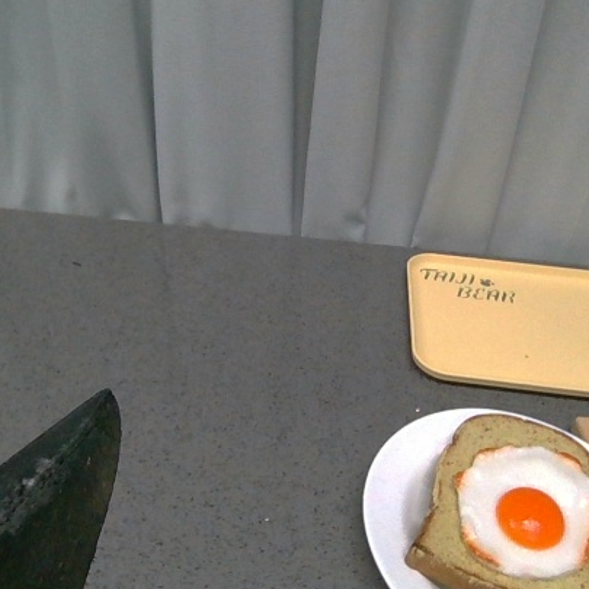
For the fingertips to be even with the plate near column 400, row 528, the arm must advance 17.1cm.
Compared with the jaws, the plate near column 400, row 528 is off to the right.
